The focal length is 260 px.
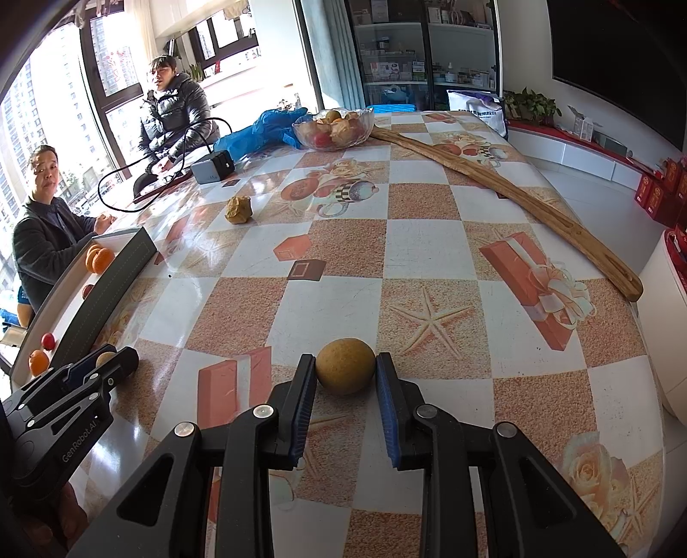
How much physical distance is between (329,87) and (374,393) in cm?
158.0

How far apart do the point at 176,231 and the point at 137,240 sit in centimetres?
5.5

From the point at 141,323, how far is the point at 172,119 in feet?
4.736

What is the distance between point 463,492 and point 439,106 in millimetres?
1911

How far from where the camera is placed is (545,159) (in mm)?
1305

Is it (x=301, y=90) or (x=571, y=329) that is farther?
(x=301, y=90)

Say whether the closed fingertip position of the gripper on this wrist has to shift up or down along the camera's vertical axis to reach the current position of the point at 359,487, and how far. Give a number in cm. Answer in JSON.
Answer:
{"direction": "down", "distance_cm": 4.7}

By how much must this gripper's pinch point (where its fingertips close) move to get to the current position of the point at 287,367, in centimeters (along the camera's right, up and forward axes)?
(-3.3, -0.4, 0.7)

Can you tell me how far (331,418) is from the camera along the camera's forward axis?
11.6 cm

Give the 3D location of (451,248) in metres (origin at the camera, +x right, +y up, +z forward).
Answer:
(0.075, 0.032, 0.177)

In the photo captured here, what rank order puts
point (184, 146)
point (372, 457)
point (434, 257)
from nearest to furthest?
point (372, 457), point (434, 257), point (184, 146)

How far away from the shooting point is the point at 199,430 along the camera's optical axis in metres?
0.064

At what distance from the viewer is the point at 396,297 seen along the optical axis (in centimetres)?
15.7

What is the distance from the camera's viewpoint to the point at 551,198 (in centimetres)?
19.6

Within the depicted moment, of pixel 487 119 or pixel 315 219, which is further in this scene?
pixel 487 119

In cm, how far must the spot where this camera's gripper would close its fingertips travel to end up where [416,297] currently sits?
5.9

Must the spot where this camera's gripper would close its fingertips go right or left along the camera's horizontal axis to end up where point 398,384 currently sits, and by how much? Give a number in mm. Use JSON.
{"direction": "right", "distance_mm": 18}

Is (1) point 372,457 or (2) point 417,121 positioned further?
(2) point 417,121

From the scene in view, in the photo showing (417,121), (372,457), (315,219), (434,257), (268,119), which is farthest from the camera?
(417,121)

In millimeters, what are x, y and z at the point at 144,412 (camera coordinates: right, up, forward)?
(-133, -79, 124)

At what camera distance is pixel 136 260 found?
22.3 centimetres

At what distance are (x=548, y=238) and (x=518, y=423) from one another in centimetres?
15.2

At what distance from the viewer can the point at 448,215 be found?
20.2cm

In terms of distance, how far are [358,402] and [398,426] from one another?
0.051 metres

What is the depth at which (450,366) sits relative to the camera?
0.402 ft

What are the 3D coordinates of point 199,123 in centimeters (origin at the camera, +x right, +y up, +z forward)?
(-78.2, 90.2, 103.4)

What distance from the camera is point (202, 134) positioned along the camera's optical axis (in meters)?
1.074
